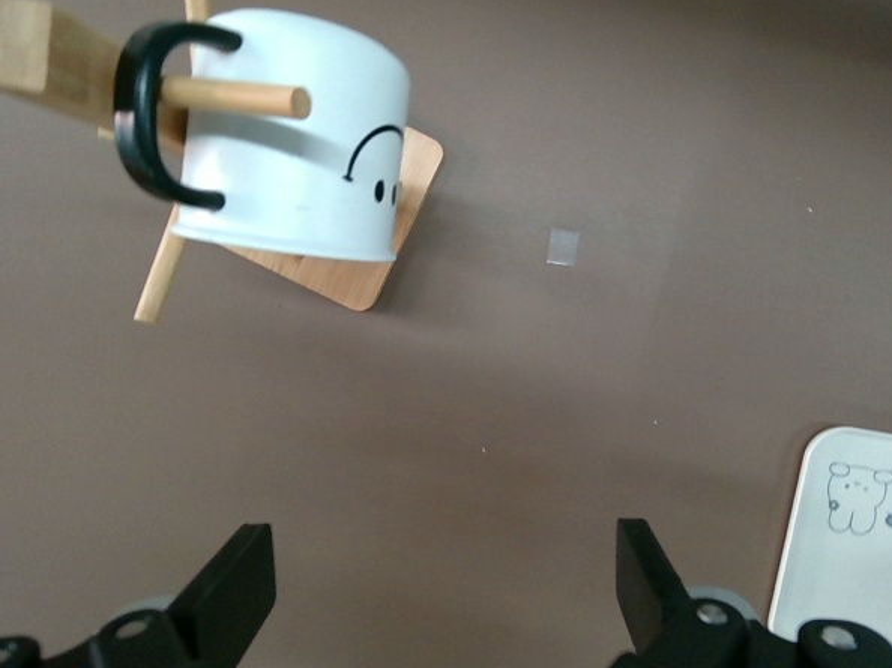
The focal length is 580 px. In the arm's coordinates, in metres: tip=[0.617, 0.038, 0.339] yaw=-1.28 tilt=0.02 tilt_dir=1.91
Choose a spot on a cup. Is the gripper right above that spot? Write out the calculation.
Cup: pixel (293, 134)
Going straight down, the gripper lands at: (480, 349)
Error right in the picture ≈ -0.059 m
Error up in the picture ≈ 0.125 m
Picture right, in the arm's axes = (cos(yaw), sin(yaw)) = (cos(-1.28), sin(-1.28)) = (0.287, -0.958)
Picture up, in the arm's axes = (-sin(yaw), cos(yaw)) = (0.958, 0.287)
Move = error right × picture right + error up × picture up = -0.059 × (0.287, -0.958) + 0.125 × (0.958, 0.287) = (0.103, 0.092) m
Goal = tip + move = (0.617, 0.038) + (0.103, 0.092) = (0.720, 0.130) m
Distance to move = √(0.103² + 0.092²) = 0.138 m
Lined up (within 0.02 m)? 0.138 ≥ 0.02, so no
